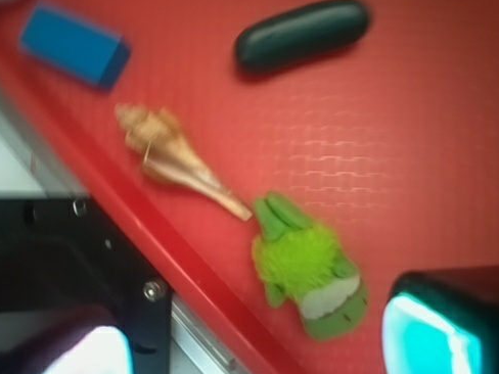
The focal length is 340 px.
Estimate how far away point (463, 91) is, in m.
0.183
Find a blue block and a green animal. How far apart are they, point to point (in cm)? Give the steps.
Blue block: at (84, 49), depth ≈ 17.8 cm
Green animal: at (303, 264), depth ≈ 14.1 cm
Difference in the image plane ≈ 15.8 cm
Depth difference = 17.8 - 14.1 = 3.7 cm
Straight-line distance = √(difference in the image plane² + depth difference²) = √(15.8² + 3.7²) = 16.2 cm
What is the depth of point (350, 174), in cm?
18.1
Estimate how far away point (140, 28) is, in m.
0.190
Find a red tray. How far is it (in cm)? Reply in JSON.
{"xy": [437, 140], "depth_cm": 18.2}
